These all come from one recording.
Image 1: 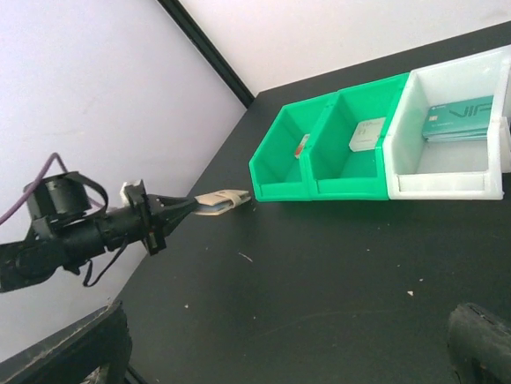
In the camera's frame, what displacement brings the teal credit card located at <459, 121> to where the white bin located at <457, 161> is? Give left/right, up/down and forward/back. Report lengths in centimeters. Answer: left by 1.3 cm, down by 5.5 cm, back by 1.7 cm
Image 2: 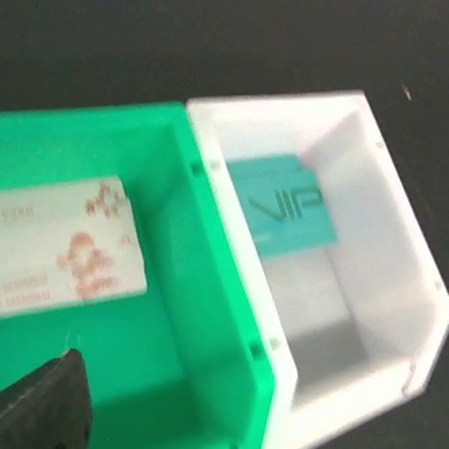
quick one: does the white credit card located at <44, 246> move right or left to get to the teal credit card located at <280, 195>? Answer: right
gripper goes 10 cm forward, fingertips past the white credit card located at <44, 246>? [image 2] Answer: no
